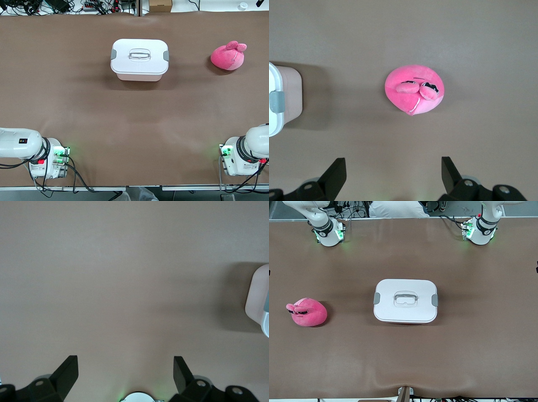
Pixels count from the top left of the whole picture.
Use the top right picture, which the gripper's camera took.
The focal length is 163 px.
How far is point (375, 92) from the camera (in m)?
0.610
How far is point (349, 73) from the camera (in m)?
0.600
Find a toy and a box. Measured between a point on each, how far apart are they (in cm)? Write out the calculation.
Toy: at (414, 89), depth ≈ 42.0 cm
Box: at (284, 100), depth ≈ 48.9 cm
Difference in the image plane ≈ 39.4 cm
Depth difference = 48.9 - 42.0 = 6.9 cm
Distance = √(difference in the image plane² + depth difference²) = √(39.4² + 6.9²) = 40.0 cm
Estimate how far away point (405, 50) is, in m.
0.575
